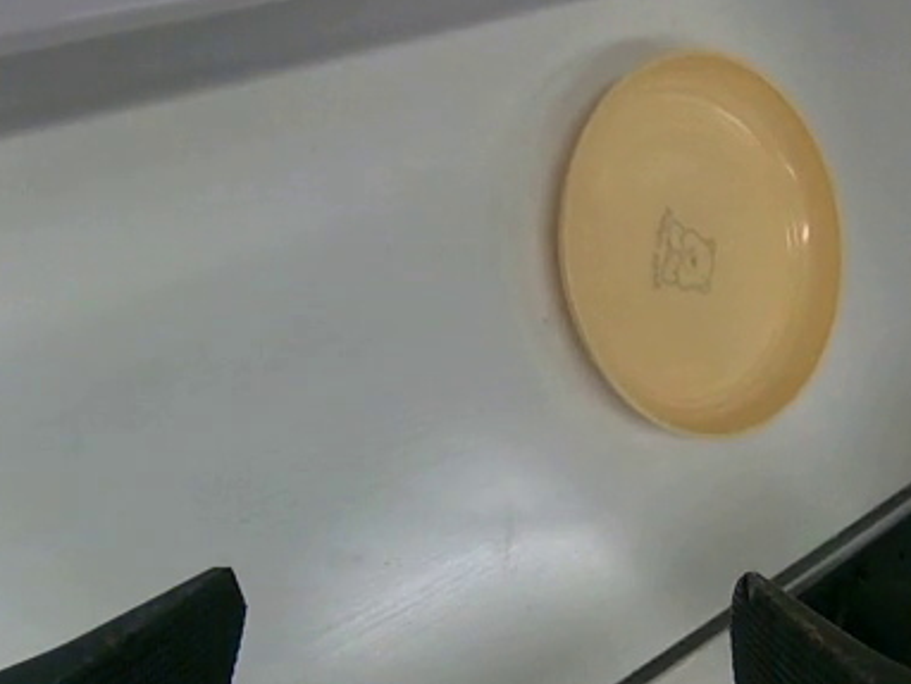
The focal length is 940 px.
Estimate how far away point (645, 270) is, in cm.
48.8
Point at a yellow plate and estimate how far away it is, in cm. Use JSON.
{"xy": [699, 222], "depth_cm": 50.6}
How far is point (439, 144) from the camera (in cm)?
42.2
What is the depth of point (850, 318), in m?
0.586
